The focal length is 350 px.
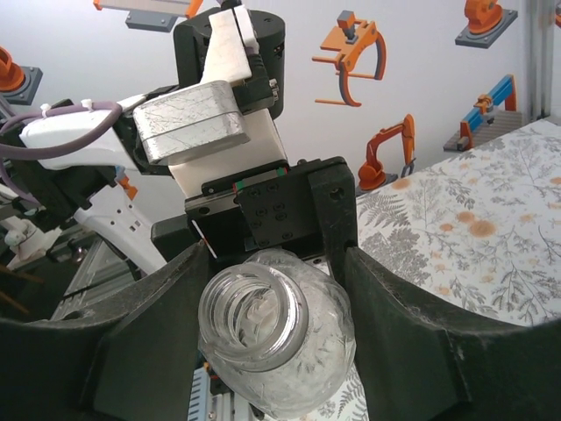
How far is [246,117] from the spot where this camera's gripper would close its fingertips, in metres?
0.07

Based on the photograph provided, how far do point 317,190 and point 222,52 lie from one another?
0.08 meters

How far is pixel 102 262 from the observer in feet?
3.43

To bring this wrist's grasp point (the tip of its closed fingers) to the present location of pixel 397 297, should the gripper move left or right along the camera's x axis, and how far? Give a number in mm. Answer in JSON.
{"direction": "right", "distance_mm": 32}

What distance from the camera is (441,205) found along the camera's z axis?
2.171ft

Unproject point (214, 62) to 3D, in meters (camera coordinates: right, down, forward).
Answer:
(-0.028, -0.061, 0.143)

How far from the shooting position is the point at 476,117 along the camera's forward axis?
796mm

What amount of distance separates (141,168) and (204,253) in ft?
0.69

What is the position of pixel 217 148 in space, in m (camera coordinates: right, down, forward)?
(-0.028, -0.026, 0.150)

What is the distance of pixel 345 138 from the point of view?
784mm

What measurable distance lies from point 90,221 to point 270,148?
363 millimetres

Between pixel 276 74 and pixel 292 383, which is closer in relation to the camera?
pixel 292 383

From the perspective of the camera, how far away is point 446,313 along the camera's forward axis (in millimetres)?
77

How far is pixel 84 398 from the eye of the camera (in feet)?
0.20

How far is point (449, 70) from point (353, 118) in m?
0.22

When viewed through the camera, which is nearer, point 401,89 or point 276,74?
point 276,74

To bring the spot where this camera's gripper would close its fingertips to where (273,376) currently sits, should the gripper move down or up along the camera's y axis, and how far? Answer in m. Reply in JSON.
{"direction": "down", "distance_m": 0.038}

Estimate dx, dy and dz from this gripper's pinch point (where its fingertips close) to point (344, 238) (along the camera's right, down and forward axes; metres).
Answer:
(0.035, -0.004, 0.036)

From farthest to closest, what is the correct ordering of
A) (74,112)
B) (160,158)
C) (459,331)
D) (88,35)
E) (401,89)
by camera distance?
(401,89) > (88,35) > (74,112) > (160,158) > (459,331)

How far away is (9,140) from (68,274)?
2.99m

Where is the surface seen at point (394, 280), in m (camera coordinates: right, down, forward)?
(0.033, 0.021, 0.103)

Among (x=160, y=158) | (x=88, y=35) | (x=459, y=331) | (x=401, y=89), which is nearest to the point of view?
(x=459, y=331)

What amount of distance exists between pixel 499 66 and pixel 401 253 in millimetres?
483

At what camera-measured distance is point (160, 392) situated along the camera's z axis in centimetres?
8.9

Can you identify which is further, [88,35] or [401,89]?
[401,89]

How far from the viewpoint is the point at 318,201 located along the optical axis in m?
0.17

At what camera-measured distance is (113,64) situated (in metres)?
0.64
